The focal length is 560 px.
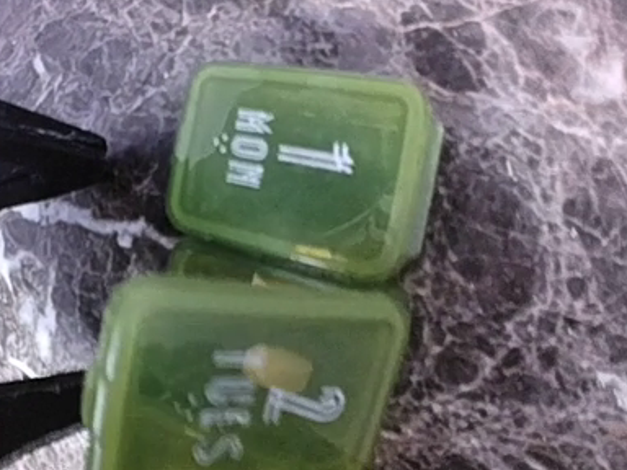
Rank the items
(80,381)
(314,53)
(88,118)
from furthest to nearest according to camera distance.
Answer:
1. (88,118)
2. (314,53)
3. (80,381)

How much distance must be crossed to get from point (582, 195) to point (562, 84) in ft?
0.062

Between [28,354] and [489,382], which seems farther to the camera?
[28,354]

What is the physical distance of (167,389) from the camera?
56 millimetres

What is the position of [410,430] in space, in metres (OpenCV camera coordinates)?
(0.019, 0.036, 0.098)

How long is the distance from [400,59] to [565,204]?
3.9 centimetres

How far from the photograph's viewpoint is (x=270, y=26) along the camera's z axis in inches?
4.29

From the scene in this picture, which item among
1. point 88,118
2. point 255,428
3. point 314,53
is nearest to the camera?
point 255,428

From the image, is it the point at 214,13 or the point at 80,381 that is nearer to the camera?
the point at 80,381

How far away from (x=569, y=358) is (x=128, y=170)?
0.100 meters

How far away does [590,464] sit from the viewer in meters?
0.085

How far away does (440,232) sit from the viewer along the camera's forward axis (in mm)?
97

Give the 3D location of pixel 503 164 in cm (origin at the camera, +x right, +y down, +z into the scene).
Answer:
(3.3, -1.2, 9.2)

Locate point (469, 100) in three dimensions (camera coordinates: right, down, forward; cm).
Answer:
(2.8, -2.3, 9.4)

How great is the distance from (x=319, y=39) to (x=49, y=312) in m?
0.096

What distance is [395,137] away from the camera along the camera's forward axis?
0.075m

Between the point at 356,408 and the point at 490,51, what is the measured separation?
64mm

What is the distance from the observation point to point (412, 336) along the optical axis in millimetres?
99

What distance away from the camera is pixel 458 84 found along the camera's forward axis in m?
0.095

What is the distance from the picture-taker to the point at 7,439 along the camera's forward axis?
0.070 m

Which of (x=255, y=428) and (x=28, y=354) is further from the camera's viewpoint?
(x=28, y=354)

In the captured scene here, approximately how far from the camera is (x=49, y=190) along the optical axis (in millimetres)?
119
